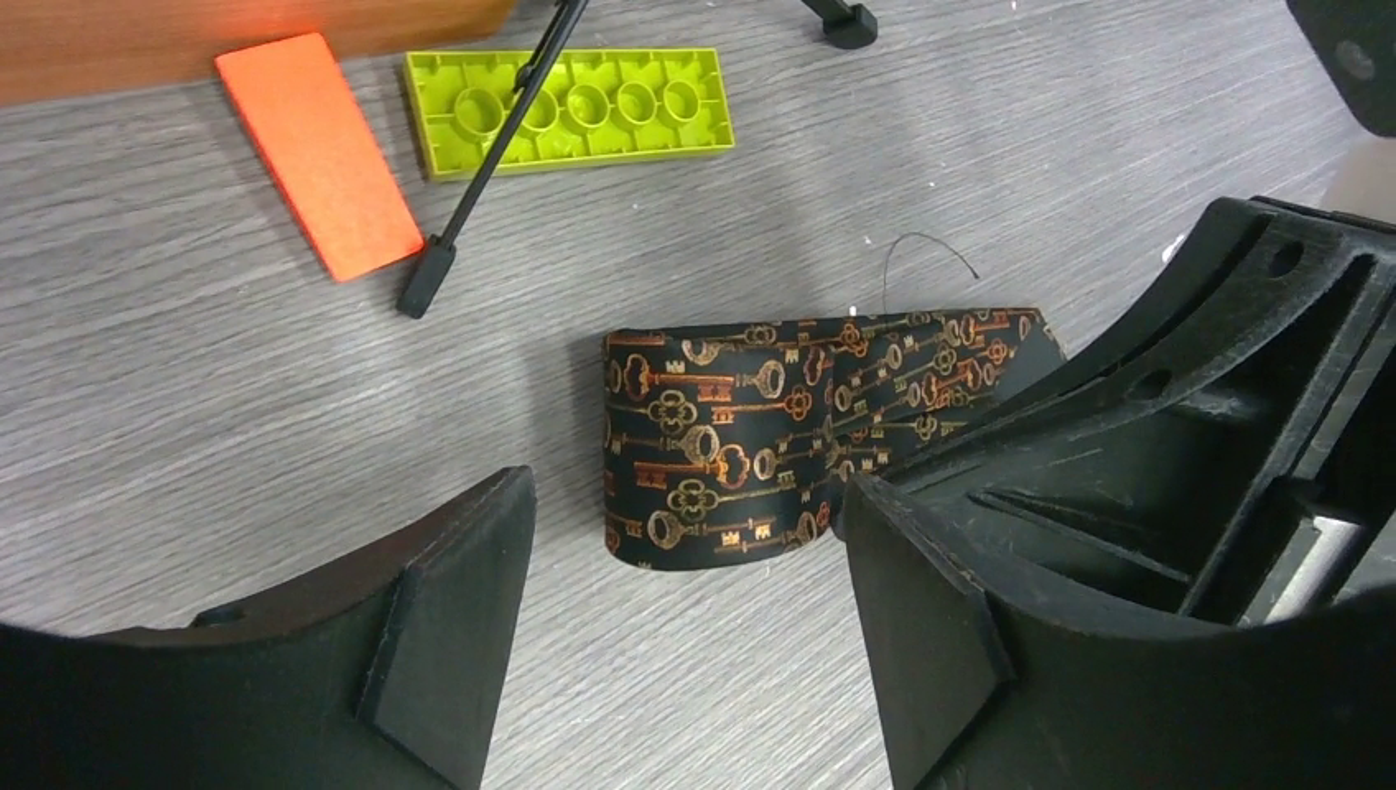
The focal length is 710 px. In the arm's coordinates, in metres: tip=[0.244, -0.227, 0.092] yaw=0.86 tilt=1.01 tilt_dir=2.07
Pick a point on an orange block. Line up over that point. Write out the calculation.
Orange block: pixel (283, 78)
Spot straight below the gripper: (560, 467)
Offset right in the picture: about -0.075 m
Offset up in the picture: about 0.094 m
Picture right, in the arm's axes = (cos(yaw), sin(yaw)) = (cos(0.86), sin(0.86)) = (0.652, 0.758)
Picture up, in the arm's axes = (-sin(yaw), cos(yaw)) = (-0.758, 0.652)
Move = offset right * picture right + offset up * picture up = -0.075 * (0.652, 0.758) + 0.094 * (-0.758, 0.652) = (-0.120, 0.004) m
Goal = tip + move = (0.244, -0.227) + (-0.120, 0.004) = (0.124, -0.223) m
Distance to move = sqrt((-0.120)^2 + 0.004^2) = 0.120 m
Lined up before moving (within 0.02 m)? 0.120 >= 0.02, so no
